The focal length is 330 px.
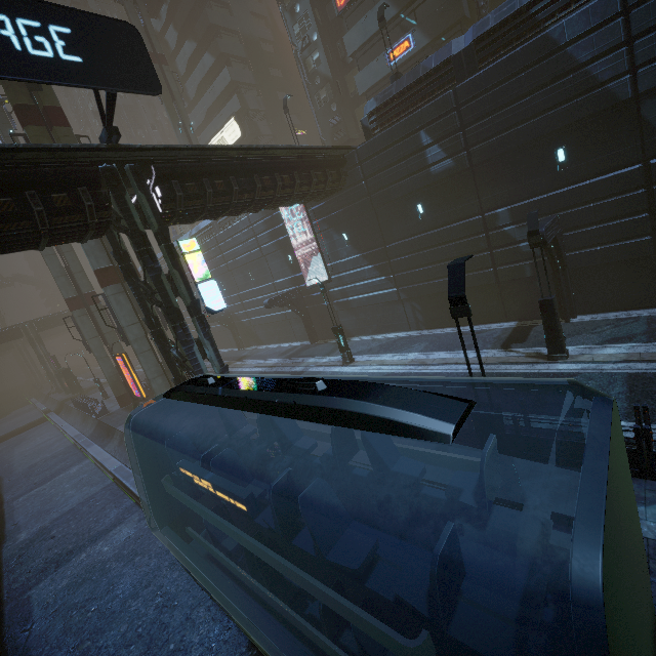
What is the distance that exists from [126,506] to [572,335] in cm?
2136

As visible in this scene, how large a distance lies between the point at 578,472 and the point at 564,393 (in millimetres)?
3633

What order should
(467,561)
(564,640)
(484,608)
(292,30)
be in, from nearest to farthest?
(484,608), (467,561), (564,640), (292,30)

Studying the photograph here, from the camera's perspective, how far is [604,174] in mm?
13602

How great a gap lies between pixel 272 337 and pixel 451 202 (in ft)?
69.5

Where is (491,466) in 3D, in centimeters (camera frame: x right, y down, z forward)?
(173, 147, 347)

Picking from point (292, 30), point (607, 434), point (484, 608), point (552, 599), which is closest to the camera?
point (607, 434)

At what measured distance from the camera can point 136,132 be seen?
60406 millimetres

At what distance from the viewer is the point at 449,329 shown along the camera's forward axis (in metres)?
20.0

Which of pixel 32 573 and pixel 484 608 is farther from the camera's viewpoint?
pixel 32 573

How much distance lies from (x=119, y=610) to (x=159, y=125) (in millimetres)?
71296

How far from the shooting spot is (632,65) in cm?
1203

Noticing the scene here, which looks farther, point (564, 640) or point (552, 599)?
point (552, 599)

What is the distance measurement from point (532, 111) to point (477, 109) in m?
2.34

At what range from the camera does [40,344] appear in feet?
168

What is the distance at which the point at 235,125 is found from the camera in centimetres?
3994

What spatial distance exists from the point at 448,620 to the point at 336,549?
119 cm

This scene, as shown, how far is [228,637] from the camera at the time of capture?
793 centimetres

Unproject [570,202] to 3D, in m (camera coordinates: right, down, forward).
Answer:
(10.55, -5.47, 14.28)

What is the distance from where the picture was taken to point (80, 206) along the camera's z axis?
10.8 m

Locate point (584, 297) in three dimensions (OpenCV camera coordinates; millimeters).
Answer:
(12079, -1422, 15430)

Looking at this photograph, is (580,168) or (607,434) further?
(580,168)

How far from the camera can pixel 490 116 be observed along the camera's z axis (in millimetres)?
14977
